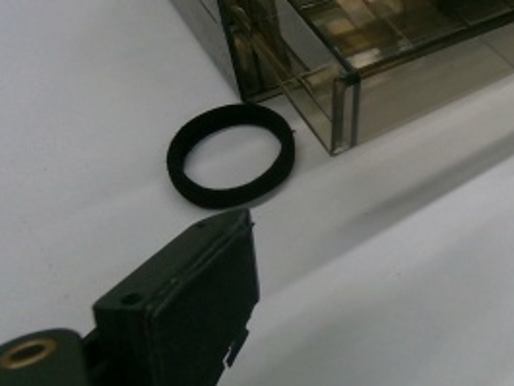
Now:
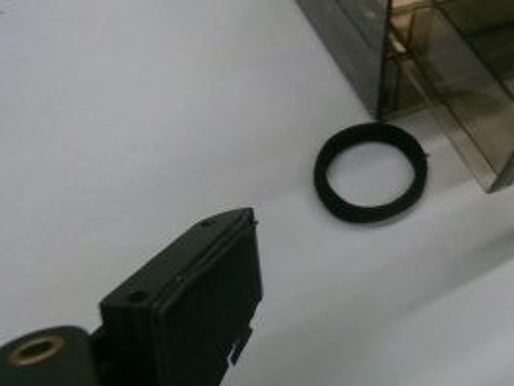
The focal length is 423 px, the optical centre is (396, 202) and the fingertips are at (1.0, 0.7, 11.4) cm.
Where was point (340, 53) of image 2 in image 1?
[203, 38]
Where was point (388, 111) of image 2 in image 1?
[255, 92]
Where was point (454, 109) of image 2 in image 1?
[303, 80]
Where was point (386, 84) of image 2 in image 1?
[244, 63]
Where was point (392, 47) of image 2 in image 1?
[238, 20]
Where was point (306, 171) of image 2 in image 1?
[162, 161]
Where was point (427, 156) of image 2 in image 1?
[293, 132]
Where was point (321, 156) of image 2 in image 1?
[174, 144]
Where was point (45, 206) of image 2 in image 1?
out of view
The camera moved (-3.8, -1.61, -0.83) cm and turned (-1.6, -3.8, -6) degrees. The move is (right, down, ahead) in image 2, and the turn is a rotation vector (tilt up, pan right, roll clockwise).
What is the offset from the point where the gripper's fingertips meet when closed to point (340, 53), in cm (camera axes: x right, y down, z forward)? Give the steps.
Match in image 1: (203, 38)
Lens distortion: small
Without the rotation = (203, 38) rotated by (1.6, 3.8, 6) degrees = (252, 11)
Disparity in x = 252 - 340 = -88 px
Pixels from centre = 252 - 396 = -144 px
Depth = (focal length * move right - pixels from centre * move ahead) / disparity = (423 * (-3.8) - (-144) * (-0.83)) / (-88) = (-1607.4 - 119.52) / (-88) = -1726.92 / (-88) = 19.6 cm
Right of the camera = (x - centre x) * depth / focal length = (340 - 396) * 19.6 / 423 = -2.6 cm
Down from the camera = (y - centre y) * depth / focal length = (53 - 202) * 19.6 / 423 = -6.9 cm
From the fingertips = (right, down, depth) - fingertips = (-2.6, -6.9, 19.6) - (1.0, 0.7, 11.4) = (-3.6, -7.6, 8.2) cm
Between the fingers? no
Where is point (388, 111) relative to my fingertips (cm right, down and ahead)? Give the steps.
Match in image 1: (255, 92)
Lens distortion: small
Without the rotation = (255, 92) rotated by (1.6, 3.8, 6) degrees = (297, 69)
Disparity in x = 297 - 388 = -91 px
Pixels from centre = 297 - 396 = -99 px
Depth = (focal length * move right - pixels from centre * move ahead) / disparity = (423 * (-3.8) - (-99) * (-0.83)) / (-91) = (-1607.4 - 82.17) / (-91) = -1689.57 / (-91) = 18.6 cm
Right of the camera = (x - centre x) * depth / focal length = (388 - 396) * 18.6 / 423 = -0.4 cm
Down from the camera = (y - centre y) * depth / focal length = (111 - 202) * 18.6 / 423 = -4.0 cm
From the fingertips = (right, down, depth) - fingertips = (-0.4, -4.0, 18.6) - (1.0, 0.7, 11.4) = (-1.4, -4.7, 7.2) cm
Between the fingers? no
